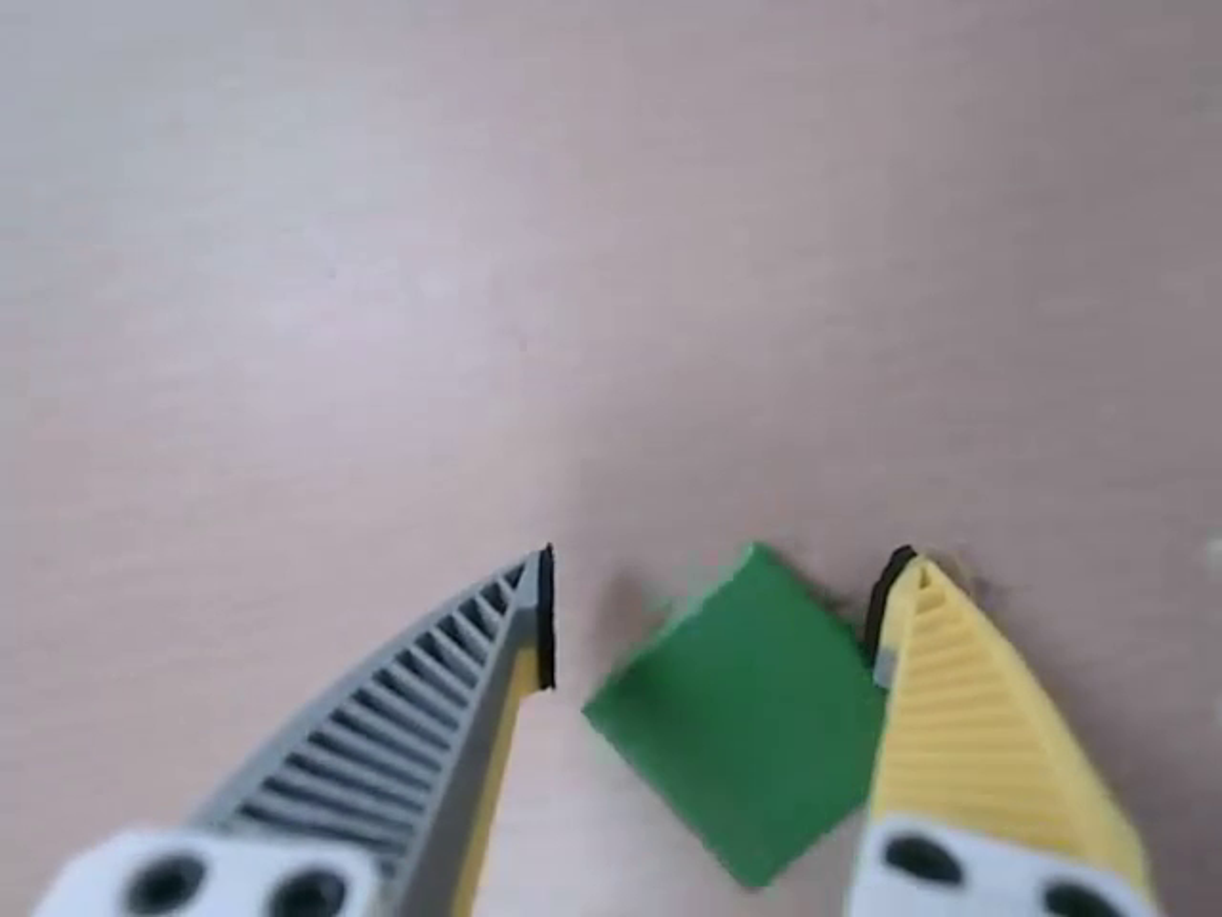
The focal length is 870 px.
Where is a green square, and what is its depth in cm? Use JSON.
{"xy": [745, 736], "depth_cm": 13.1}
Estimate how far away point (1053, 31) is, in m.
0.135
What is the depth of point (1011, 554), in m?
0.139
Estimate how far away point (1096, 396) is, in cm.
13.5
